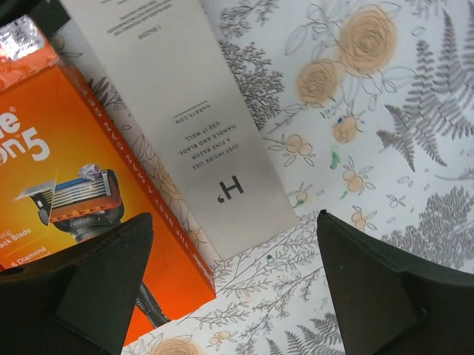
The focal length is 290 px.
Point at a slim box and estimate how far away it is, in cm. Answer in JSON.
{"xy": [157, 49], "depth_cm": 14.0}
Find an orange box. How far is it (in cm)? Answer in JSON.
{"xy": [58, 132], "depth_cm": 15.5}
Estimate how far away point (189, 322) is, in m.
0.243
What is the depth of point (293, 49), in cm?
18.3
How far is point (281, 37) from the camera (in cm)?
17.9
